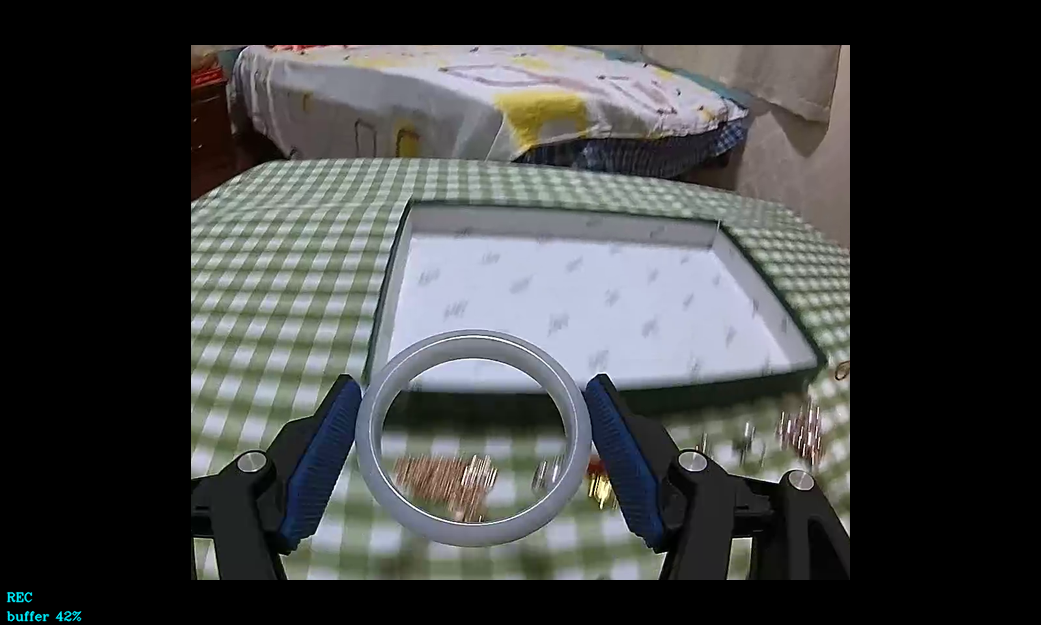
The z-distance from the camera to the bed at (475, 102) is 57 centimeters.
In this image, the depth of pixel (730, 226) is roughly 49 centimeters.
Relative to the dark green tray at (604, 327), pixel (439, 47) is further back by 97 centimeters.
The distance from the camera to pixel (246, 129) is 176 centimeters.
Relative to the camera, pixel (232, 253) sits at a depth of 31 centimeters.
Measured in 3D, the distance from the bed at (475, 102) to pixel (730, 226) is 43 centimeters.
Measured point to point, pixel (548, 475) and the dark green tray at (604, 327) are 13 centimeters apart.
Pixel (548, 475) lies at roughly 20 centimeters from the camera.
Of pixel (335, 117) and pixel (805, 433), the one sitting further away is pixel (335, 117).
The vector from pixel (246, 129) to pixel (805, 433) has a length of 262 centimeters.
